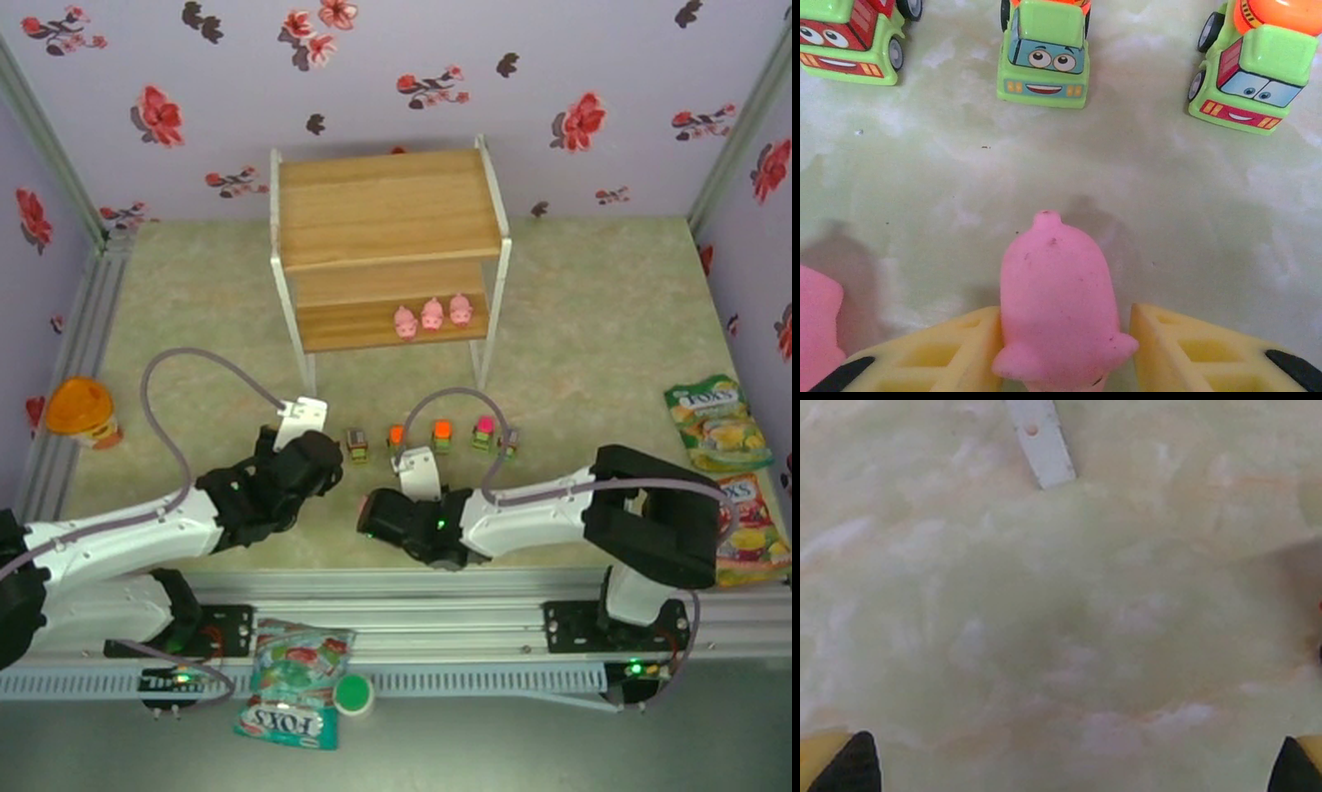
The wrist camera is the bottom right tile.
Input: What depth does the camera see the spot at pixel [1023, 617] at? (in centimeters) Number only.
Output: 21.1
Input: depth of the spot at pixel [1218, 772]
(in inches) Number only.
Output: 7.4
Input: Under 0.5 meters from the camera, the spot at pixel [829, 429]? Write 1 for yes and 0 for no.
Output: 1
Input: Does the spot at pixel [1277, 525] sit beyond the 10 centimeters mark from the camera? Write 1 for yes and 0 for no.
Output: 1
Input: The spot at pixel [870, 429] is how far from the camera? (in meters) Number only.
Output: 0.245
